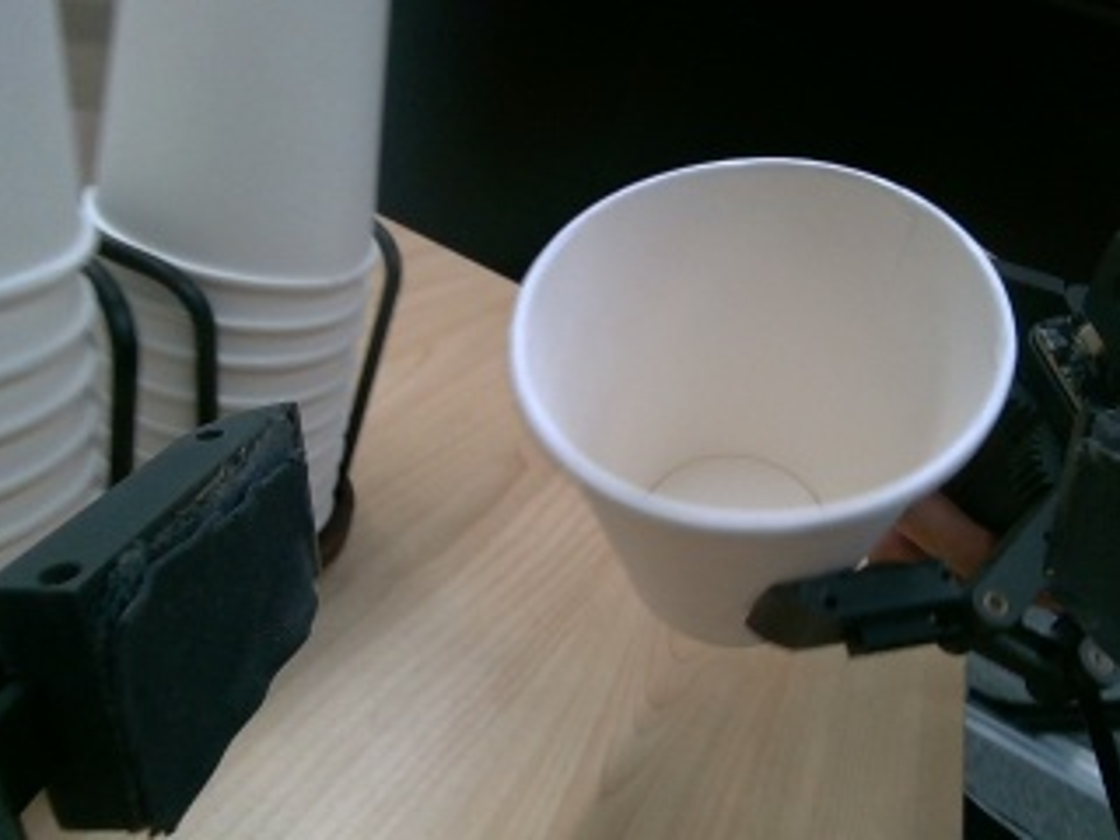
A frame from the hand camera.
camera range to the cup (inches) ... 7.6
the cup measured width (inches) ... 3.5
